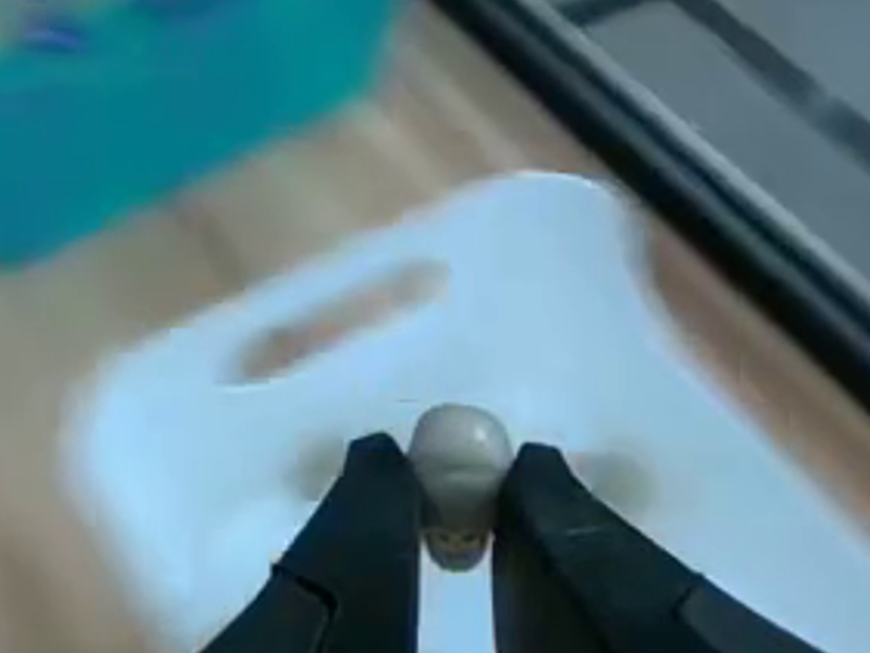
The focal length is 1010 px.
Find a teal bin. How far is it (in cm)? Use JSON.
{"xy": [94, 4], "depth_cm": 40.5}
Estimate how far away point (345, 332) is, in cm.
26.0
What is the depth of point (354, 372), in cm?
26.0
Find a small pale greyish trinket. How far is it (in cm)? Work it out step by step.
Location: (459, 447)
Edges: (432, 555), (473, 406)
Apparent size = sqrt((473 - 432)^2 + (555 - 406)^2) = 155 px
True size ≈ 1.5 cm
Depth = focal length * true size / apparent size = 1010 * 1.5 / 155 = 9.8 cm
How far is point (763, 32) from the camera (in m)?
1.83
